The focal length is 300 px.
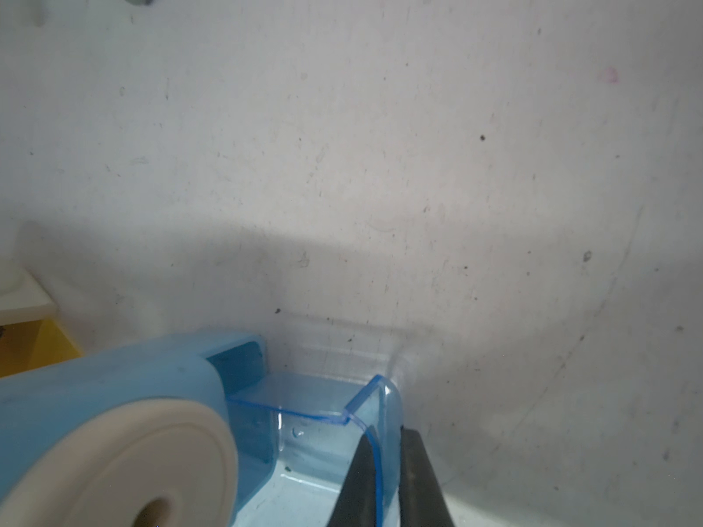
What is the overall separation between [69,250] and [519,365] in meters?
0.221

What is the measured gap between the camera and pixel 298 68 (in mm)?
110

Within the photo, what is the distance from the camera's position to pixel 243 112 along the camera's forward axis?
0.120 meters

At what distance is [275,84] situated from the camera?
0.375 feet

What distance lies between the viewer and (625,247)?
79 millimetres

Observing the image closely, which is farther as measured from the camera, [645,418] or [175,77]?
[175,77]

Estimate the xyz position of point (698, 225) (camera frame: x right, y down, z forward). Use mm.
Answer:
(90, -9, 73)

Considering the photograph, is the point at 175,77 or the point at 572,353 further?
the point at 175,77

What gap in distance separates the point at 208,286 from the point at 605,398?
0.148 metres

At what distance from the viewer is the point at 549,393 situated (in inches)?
3.46

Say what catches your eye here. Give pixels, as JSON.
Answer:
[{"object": "tray", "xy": [322, 406]}]

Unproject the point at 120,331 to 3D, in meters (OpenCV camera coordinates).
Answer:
(-0.118, 0.033, 0.155)

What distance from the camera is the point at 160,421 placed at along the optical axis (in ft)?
0.205

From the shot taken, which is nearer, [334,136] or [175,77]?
[334,136]

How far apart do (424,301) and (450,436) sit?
0.147 ft

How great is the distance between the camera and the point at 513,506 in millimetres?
94

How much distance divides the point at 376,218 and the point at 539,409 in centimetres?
7.7

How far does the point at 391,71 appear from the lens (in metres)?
0.099
